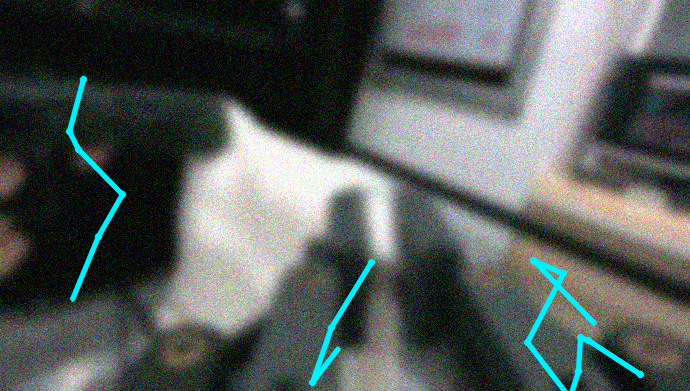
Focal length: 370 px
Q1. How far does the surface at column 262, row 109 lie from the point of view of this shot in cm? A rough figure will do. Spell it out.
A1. one hundred thirty-six centimetres

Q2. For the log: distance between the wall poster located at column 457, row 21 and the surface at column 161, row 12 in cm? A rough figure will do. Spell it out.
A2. ninety-one centimetres

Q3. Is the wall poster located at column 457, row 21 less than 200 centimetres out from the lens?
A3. yes

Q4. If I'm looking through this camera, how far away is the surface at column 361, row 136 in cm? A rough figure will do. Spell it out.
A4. one hundred sixty centimetres

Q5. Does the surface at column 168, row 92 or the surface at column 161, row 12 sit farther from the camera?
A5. the surface at column 161, row 12

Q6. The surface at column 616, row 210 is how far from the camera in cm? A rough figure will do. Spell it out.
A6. one hundred two centimetres

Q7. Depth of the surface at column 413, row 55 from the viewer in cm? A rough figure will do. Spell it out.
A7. one hundred thirty-six centimetres

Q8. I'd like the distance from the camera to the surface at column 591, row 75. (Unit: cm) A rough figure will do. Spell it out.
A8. one hundred seventeen centimetres

